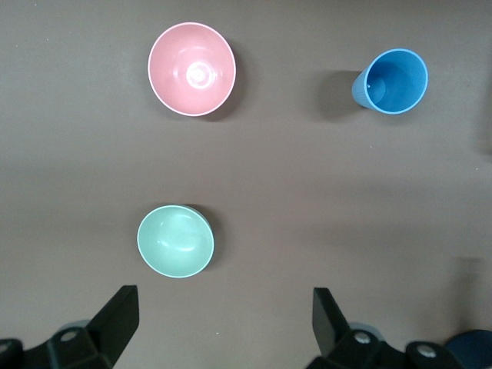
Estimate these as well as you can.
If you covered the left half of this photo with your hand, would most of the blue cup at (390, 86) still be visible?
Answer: Yes.
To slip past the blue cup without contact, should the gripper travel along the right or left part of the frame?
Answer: Left.
